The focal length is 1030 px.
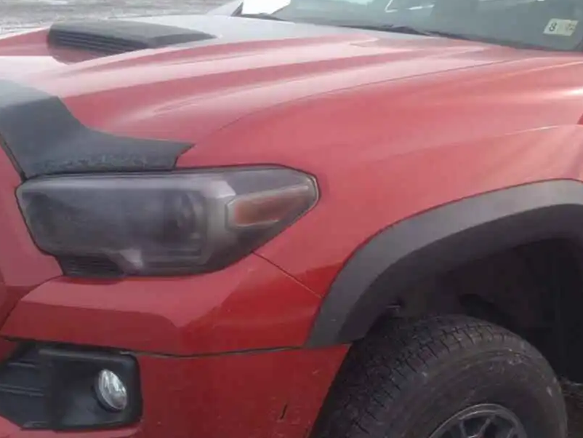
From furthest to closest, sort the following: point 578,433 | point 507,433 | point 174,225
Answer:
point 578,433 → point 507,433 → point 174,225

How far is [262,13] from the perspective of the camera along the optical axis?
12.5 ft

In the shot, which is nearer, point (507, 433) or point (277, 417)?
point (277, 417)

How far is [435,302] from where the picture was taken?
2.69 metres

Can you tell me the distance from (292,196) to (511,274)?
90cm

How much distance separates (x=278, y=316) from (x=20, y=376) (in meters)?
0.57

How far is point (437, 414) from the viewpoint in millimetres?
2351

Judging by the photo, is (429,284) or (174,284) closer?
(174,284)

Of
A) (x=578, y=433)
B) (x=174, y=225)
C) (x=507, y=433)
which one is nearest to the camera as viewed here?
(x=174, y=225)

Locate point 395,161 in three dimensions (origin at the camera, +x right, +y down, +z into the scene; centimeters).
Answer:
(23, -13, 226)

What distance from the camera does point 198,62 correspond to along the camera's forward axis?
8.62 ft

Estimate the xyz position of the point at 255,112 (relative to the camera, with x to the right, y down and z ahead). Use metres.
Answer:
(-0.07, -0.22, 2.22)

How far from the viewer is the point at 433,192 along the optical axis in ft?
7.54

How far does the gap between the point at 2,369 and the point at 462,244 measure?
103 centimetres

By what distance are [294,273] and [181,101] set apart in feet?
1.55

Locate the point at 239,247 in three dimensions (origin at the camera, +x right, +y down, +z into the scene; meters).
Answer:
(-0.10, 0.06, 2.09)

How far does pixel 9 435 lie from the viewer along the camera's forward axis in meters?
2.19

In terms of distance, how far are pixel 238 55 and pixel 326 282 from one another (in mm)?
823

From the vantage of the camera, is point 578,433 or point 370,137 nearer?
point 370,137

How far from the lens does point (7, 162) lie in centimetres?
221

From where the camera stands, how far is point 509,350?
8.09 feet

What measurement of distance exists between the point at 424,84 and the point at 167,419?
978 mm

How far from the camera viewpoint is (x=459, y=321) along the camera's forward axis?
249cm
